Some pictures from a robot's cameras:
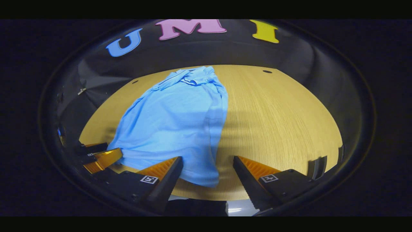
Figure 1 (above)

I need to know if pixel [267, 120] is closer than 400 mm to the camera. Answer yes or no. Yes
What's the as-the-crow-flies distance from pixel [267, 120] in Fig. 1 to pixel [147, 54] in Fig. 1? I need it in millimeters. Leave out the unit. 826
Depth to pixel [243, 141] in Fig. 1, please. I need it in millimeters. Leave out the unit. 185
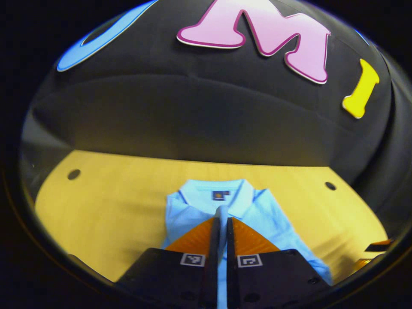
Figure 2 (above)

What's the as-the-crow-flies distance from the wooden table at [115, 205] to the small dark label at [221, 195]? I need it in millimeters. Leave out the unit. 239
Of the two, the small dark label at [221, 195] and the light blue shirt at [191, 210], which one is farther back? small dark label
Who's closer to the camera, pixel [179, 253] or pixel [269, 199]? pixel [179, 253]
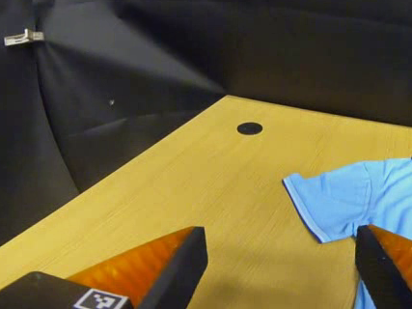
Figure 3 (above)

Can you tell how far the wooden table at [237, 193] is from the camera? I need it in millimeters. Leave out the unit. 470
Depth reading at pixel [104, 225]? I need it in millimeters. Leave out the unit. 439
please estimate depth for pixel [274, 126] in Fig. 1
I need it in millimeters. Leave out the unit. 201
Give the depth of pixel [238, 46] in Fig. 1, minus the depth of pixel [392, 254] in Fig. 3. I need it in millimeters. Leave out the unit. 386
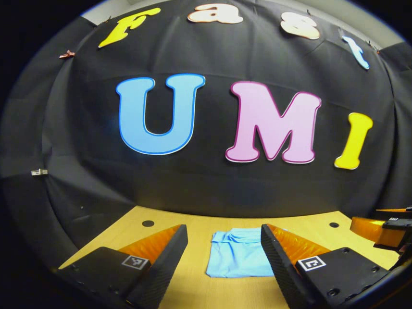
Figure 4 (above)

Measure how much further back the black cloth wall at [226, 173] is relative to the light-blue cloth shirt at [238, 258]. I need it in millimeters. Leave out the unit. 162
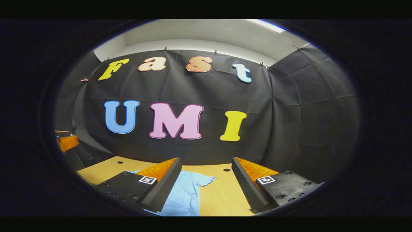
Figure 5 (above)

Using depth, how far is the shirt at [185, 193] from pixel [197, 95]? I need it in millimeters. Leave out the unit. 712
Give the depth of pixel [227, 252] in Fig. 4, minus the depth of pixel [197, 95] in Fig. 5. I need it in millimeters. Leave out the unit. -327
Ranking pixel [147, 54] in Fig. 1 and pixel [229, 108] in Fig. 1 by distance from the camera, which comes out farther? pixel [147, 54] in Fig. 1
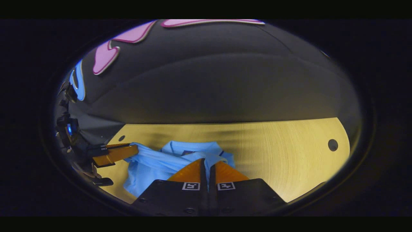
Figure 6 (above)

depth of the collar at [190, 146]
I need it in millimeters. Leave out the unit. 283
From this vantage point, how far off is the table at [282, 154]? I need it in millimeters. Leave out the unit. 189
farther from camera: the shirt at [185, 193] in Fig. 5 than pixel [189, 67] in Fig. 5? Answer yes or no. No
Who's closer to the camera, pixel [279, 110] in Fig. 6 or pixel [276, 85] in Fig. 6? pixel [276, 85] in Fig. 6
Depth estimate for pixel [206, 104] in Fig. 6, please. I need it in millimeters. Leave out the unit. 249
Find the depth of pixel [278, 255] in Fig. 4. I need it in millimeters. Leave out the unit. 75
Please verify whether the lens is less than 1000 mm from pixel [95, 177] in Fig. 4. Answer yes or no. Yes
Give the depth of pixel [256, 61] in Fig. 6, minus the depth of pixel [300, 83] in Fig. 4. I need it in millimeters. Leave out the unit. -278
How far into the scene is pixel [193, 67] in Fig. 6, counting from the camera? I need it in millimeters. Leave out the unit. 166
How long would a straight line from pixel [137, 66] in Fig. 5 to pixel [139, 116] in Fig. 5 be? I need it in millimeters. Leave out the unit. 518
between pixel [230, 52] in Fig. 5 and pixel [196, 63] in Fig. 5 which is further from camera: pixel [230, 52] in Fig. 5
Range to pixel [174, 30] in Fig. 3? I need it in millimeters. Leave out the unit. 631
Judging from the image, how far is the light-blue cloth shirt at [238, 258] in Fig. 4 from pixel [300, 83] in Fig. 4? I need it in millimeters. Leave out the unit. 708
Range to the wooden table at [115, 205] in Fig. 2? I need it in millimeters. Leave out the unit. 224
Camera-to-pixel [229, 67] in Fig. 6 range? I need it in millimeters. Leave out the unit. 157
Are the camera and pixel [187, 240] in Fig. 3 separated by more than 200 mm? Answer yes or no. No
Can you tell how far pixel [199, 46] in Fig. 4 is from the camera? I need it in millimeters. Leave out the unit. 427
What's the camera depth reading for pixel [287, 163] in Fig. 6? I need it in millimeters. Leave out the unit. 166
